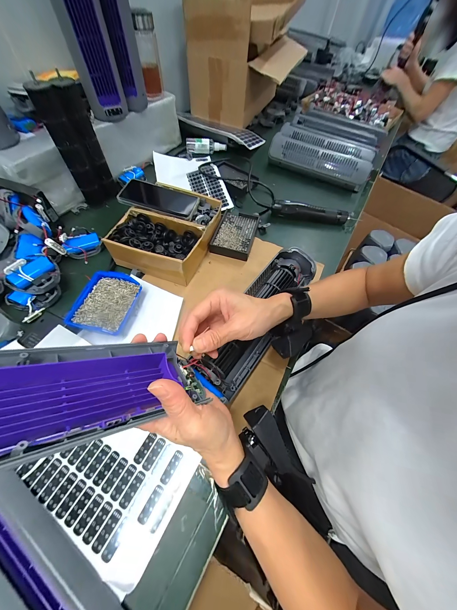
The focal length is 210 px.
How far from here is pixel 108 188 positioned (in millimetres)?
539

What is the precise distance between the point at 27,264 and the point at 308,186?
0.746 metres

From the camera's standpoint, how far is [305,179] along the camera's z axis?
685 millimetres

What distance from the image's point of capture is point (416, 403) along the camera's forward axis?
0.169m

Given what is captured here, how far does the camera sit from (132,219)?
0.441 metres

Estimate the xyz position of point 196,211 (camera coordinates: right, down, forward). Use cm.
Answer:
(-7.0, -20.2, 46.1)

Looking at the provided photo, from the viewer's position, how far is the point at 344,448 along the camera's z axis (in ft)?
0.652

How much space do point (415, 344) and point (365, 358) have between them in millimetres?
47

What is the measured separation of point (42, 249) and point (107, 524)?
462 mm

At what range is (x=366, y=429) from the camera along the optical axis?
19.0 centimetres

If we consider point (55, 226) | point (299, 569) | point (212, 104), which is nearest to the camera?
point (299, 569)

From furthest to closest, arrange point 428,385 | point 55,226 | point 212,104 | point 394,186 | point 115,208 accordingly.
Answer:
point 394,186, point 212,104, point 115,208, point 55,226, point 428,385

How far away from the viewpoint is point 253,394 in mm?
340

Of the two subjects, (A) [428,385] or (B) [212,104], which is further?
(B) [212,104]

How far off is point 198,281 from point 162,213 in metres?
0.158

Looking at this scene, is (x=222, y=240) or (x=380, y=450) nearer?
(x=380, y=450)

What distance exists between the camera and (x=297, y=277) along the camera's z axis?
0.413 m

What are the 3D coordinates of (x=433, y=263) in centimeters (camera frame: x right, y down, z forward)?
(23.4, -4.7, 24.3)

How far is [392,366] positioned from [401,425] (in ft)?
0.159

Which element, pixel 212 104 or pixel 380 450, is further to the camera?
pixel 212 104

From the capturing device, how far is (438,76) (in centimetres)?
105.0

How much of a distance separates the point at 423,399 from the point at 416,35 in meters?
2.244

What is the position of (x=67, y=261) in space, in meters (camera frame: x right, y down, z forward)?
(-0.339, -0.092, 0.447)
